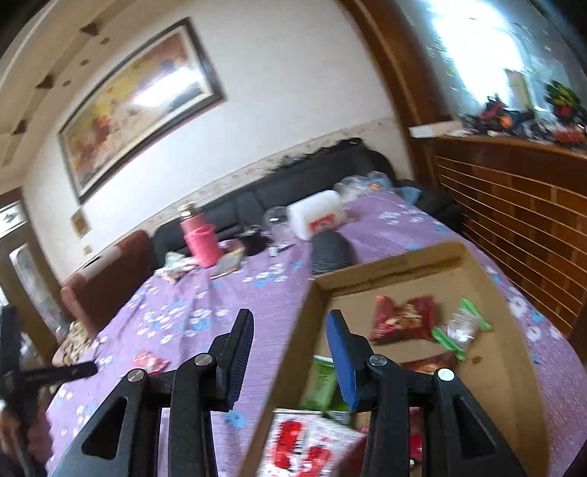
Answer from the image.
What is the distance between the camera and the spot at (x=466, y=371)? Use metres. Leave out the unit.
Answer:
0.13
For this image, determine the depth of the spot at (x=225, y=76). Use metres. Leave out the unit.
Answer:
1.43
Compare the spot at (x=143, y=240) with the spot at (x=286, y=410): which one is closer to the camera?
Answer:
spot at (x=286, y=410)
